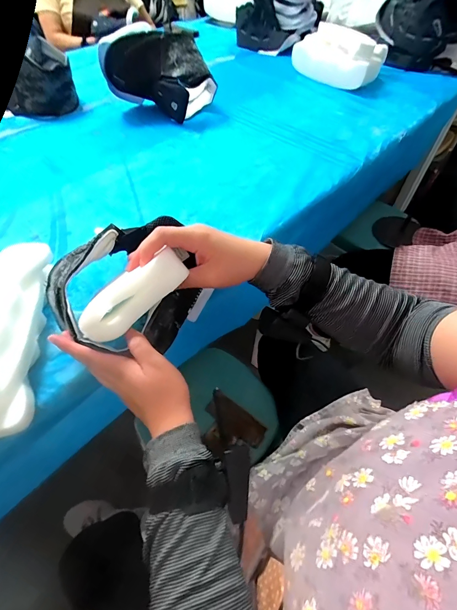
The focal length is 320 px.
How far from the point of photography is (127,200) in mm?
661

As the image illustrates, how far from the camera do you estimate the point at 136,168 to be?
724mm

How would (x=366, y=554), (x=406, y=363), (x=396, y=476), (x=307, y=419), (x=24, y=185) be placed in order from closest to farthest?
(x=366, y=554) → (x=396, y=476) → (x=406, y=363) → (x=307, y=419) → (x=24, y=185)

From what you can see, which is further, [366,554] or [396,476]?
[396,476]

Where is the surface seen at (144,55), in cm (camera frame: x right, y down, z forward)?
(-19.8, -58.9, 76.1)

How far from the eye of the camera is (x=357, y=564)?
213 mm

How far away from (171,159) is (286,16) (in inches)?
34.30

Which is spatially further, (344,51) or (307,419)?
(344,51)

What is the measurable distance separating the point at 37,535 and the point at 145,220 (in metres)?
0.922

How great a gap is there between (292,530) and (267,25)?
145.0 cm

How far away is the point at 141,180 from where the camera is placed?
2.287 feet

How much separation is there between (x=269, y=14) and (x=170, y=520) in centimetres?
147.4

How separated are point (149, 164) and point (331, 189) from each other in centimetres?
41.7

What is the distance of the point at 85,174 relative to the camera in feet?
2.335

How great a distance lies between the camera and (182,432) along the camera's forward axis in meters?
0.324

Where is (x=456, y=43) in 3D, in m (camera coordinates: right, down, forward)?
(0.987, -1.128, 1.391)

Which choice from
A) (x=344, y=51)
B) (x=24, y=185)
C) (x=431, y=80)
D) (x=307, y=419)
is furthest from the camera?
(x=431, y=80)

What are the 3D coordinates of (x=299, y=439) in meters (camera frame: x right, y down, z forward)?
(0.126, 0.239, 0.571)

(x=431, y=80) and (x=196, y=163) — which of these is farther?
(x=431, y=80)

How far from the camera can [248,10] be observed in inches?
42.27

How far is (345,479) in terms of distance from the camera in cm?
28.2

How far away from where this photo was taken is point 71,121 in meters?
0.874

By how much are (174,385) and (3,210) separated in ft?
1.781
